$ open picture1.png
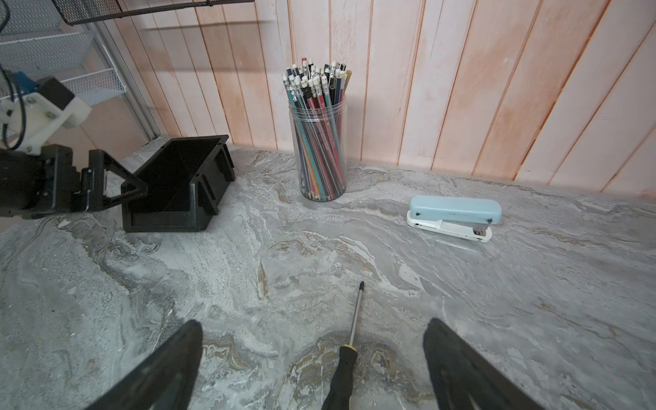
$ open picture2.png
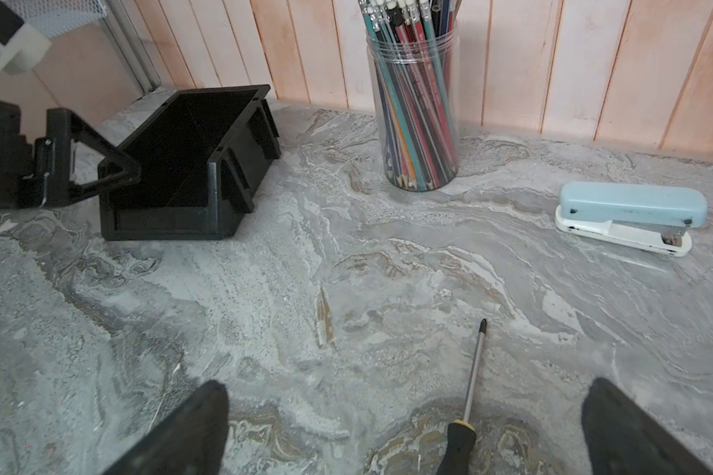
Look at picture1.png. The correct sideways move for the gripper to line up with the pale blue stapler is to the right.
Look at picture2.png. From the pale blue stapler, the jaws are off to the left as seen in the photo.
